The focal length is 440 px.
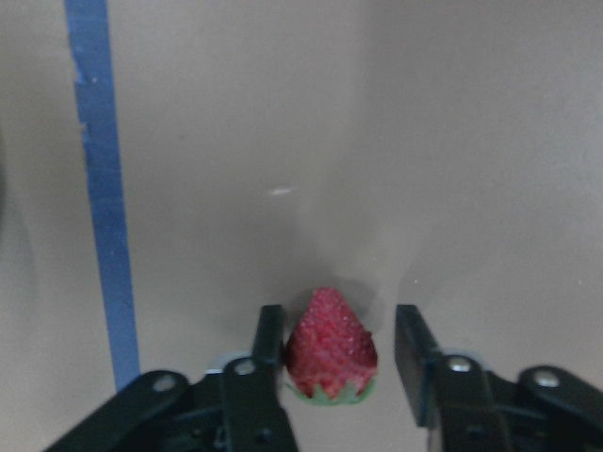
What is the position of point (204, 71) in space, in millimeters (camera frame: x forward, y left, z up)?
(114, 27, 40)

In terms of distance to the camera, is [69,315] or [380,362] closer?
[69,315]

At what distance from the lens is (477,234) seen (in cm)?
14.7

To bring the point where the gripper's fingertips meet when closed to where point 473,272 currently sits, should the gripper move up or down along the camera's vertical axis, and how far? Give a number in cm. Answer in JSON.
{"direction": "up", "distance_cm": 2.2}

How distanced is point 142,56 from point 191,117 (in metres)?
0.019

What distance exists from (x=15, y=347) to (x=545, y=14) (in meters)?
0.197

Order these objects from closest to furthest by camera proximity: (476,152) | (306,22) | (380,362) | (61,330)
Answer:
(306,22) < (476,152) < (61,330) < (380,362)

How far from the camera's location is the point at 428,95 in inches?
4.82

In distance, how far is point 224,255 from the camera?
0.143 metres

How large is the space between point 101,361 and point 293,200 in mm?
95

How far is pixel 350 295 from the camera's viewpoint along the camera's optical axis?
156 millimetres

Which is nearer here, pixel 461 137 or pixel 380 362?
pixel 461 137

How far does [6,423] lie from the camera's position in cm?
17.4

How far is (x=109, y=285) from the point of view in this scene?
14.5 cm

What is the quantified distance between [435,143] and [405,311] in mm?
56

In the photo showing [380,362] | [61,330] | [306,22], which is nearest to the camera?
[306,22]

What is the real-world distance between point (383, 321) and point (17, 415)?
0.148 meters

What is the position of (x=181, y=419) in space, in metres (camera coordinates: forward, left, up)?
(0.100, 0.029, -0.044)

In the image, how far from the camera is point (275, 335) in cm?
13.1

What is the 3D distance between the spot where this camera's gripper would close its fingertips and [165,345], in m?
0.064

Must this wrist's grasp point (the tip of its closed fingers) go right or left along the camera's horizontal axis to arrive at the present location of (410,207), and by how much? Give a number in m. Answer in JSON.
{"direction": "right", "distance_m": 0.021}

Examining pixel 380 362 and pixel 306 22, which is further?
pixel 380 362

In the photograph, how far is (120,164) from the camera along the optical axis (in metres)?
0.125

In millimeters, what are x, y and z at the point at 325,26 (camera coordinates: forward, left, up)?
(111, -4, 50)

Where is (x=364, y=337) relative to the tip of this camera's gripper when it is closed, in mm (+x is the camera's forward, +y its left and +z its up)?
(-12, -7, 1)

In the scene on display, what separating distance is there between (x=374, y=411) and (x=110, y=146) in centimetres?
14.7

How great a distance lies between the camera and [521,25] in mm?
115
